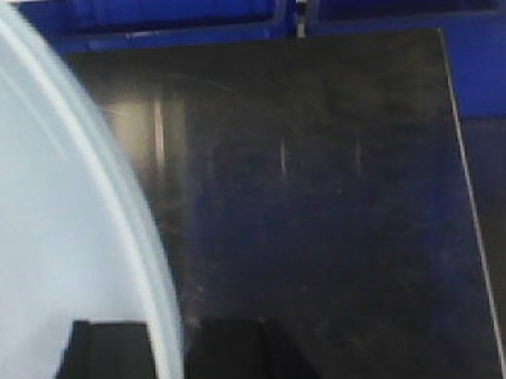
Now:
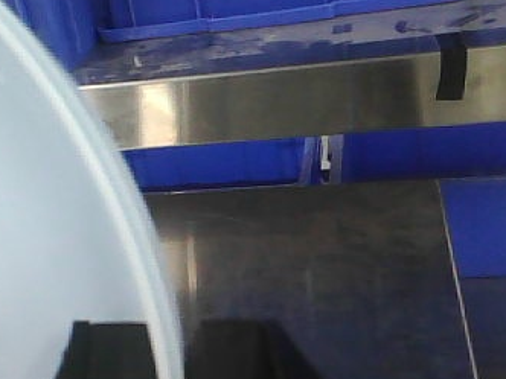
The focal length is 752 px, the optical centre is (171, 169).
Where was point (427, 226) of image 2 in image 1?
[429, 87]
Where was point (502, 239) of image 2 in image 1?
[486, 78]
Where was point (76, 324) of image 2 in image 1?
on the gripper
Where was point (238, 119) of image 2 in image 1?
out of view
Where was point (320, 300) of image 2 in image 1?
[305, 181]
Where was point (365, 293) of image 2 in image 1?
[356, 171]
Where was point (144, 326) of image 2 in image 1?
on the gripper
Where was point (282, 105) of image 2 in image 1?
out of view
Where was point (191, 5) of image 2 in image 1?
out of view
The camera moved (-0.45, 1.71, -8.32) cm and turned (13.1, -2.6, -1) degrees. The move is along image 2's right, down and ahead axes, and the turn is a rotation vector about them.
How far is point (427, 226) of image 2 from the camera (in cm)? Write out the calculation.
Match in image 1: (429, 87)
Lens distortion: small
With the camera's turn undone = (429, 87) rotated by (-13.1, 2.6, 1) degrees = (468, 265)
Disparity in x = 468 - 427 = 41 px
Pixels from centre = 468 - 171 = 297 px
Depth = (focal length × move right - pixels from centre × move ahead) / disparity = (752 × (-0.45) - 297 × (-8.32)) / 41 = (-338.4 - (-2471.04)) / 41 = 2132.64 / 41 = 52.0 cm
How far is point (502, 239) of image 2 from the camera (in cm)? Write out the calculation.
Match in image 1: (486, 78)
Lens distortion: small
With the camera's turn undone = (486, 78) rotated by (-13.1, 2.6, 1) degrees = (527, 257)
Disparity in x = 527 - 502 = 25 px
Pixels from centre = 527 - 171 = 356 px
Depth = (focal length × move right - pixels from centre × move ahead) / disparity = (752 × (-0.45) - 356 × (-8.32)) / 25 = (-338.4 - (-2961.92)) / 25 = 2623.52 / 25 = 104.9 cm
